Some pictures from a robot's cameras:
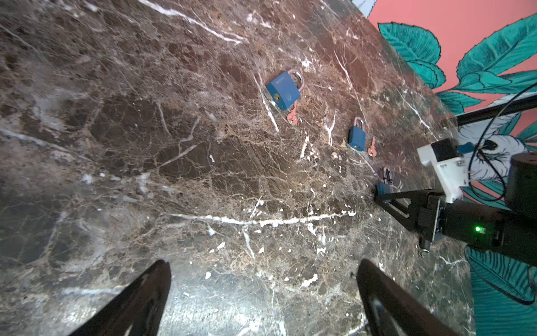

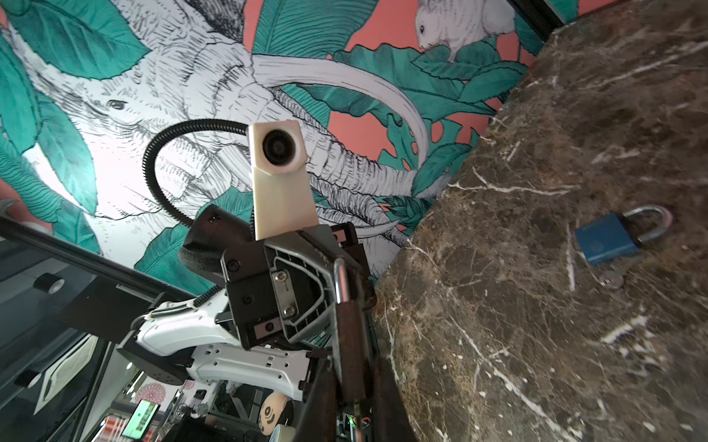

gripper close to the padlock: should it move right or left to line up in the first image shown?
right
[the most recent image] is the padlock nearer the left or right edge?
right
